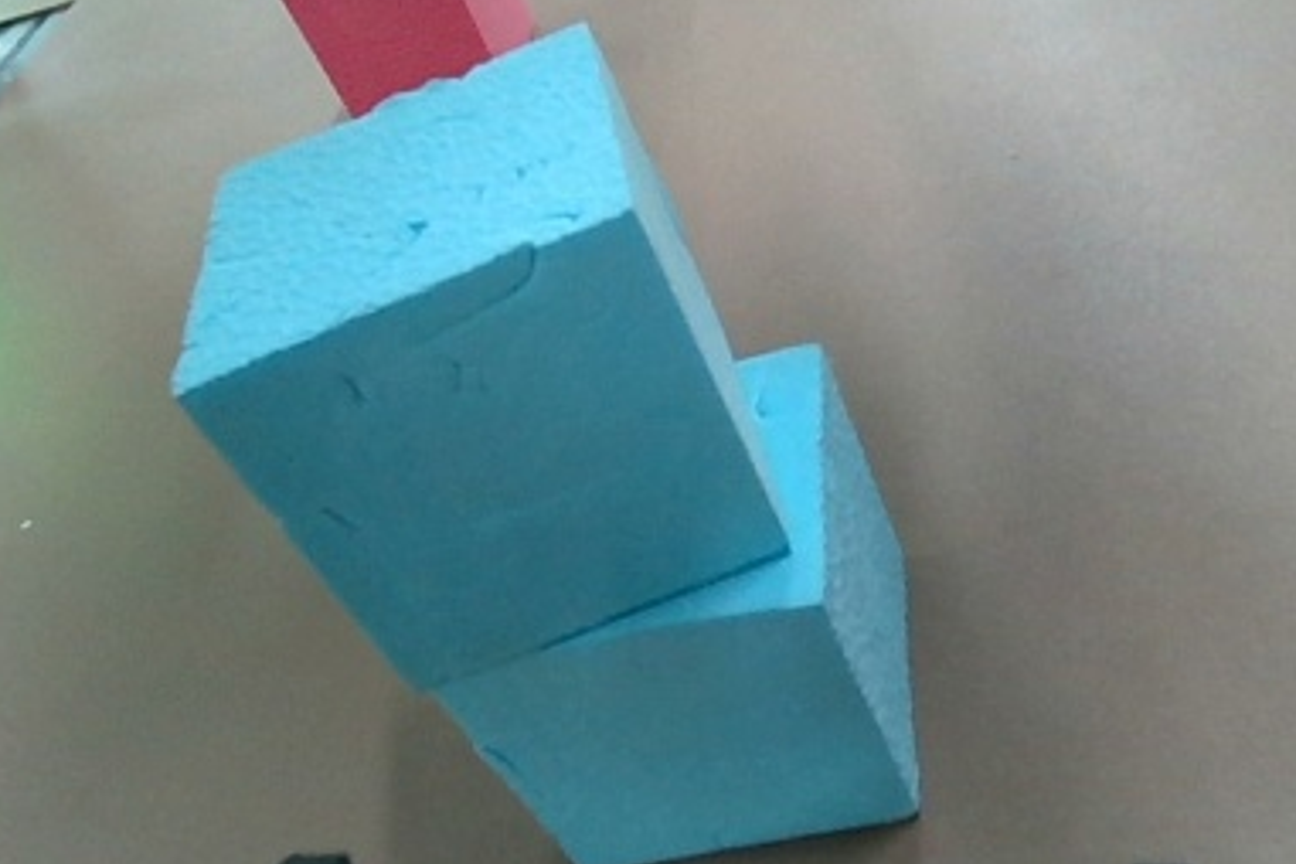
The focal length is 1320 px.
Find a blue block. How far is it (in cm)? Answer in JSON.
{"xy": [460, 365], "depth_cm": 16.1}
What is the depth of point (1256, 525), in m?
0.25
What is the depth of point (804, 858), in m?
0.23
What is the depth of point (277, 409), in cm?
16.0
